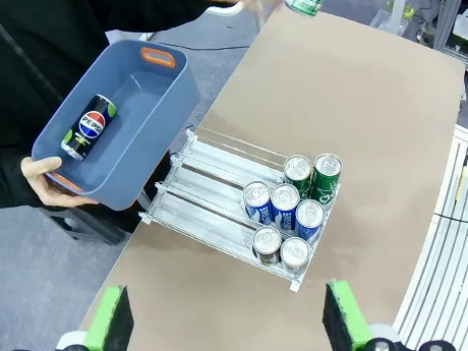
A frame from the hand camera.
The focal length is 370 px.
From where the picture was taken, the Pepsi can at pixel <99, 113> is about 25 inches away.
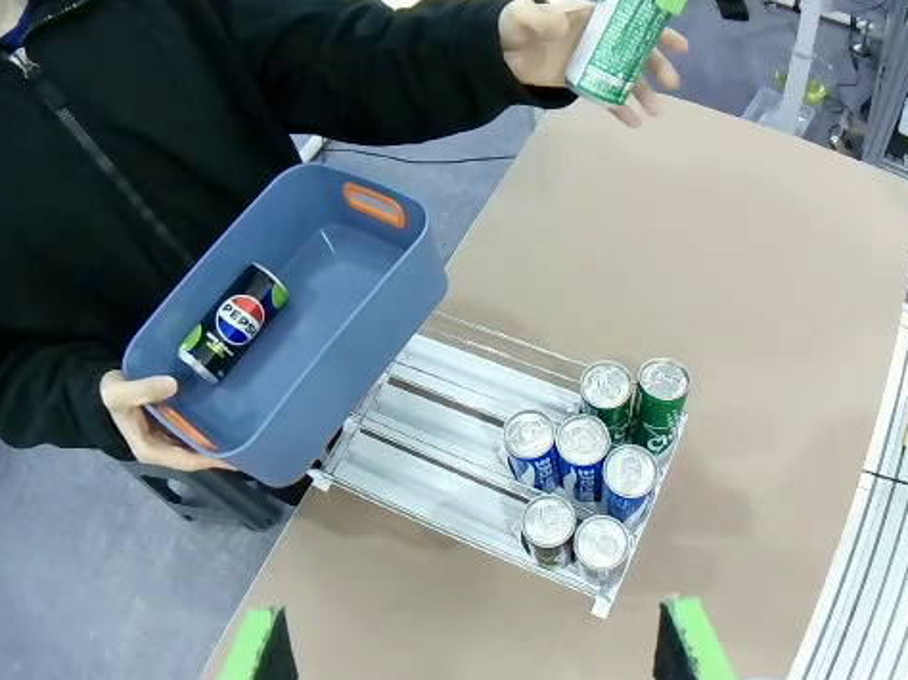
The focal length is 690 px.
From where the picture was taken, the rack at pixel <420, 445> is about 32 inches away.
